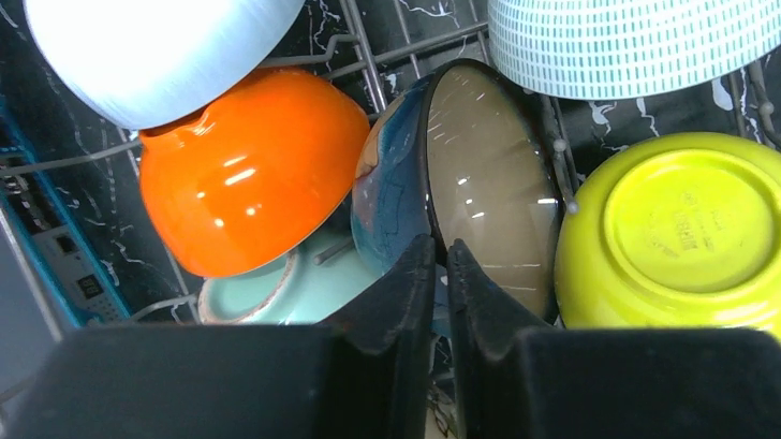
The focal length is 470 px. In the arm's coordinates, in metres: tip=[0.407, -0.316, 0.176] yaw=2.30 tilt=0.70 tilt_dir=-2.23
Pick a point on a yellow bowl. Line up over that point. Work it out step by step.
Yellow bowl: pixel (706, 240)
Where the gripper would land: (477, 173)
Offset right in the picture ~ 0.089 m
Offset up in the picture ~ 0.000 m
Picture right, in the arm's axes = (cos(yaw), sin(yaw)) = (cos(2.30), sin(2.30)) = (-0.666, 0.746)
Picture up, in the arm's axes = (-sin(yaw), cos(yaw)) = (-0.746, -0.666)
Move = offset right * picture right + offset up * picture up = 0.089 * (-0.666, 0.746) + 0.000 * (-0.746, -0.666) = (-0.059, 0.066) m
New position = tip + move = (0.407, -0.316) + (-0.059, 0.066) = (0.348, -0.250) m
Distance to move = sqrt((-0.059)**2 + 0.066**2) = 0.089 m
Lined up before the move (within 0.02 m)? 0.089 >= 0.02, so no
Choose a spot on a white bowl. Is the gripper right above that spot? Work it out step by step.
White bowl: pixel (162, 9)
Where the gripper would land: (477, 173)
Offset right in the picture ~ -0.104 m
Offset up in the picture ~ 0.078 m
Picture right, in the arm's axes = (cos(yaw), sin(yaw)) = (cos(2.30), sin(2.30)) = (-0.666, 0.746)
Picture up, in the arm's axes = (-sin(yaw), cos(yaw)) = (-0.746, -0.666)
Move = offset right * picture right + offset up * picture up = -0.104 * (-0.666, 0.746) + 0.078 * (-0.746, -0.666) = (0.011, -0.130) m
New position = tip + move = (0.407, -0.316) + (0.011, -0.130) = (0.418, -0.446) m
Distance to move = sqrt(0.011**2 + (-0.130)**2) = 0.130 m
Lined up (within 0.02 m)? 0.130 >= 0.02, so no
